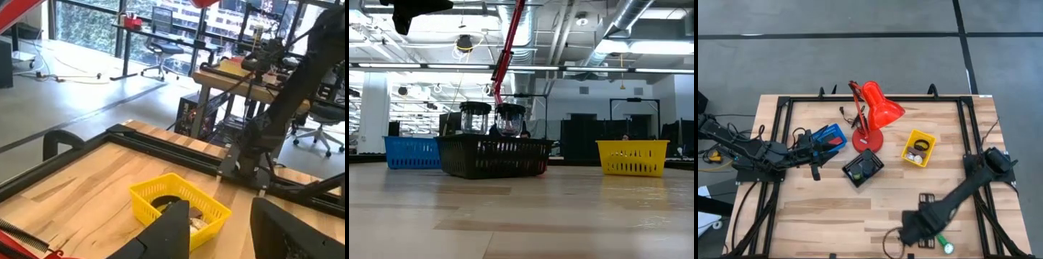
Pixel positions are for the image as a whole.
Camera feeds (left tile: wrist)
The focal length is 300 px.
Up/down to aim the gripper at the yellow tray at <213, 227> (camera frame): down
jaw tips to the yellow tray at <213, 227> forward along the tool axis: 32.0 centimetres
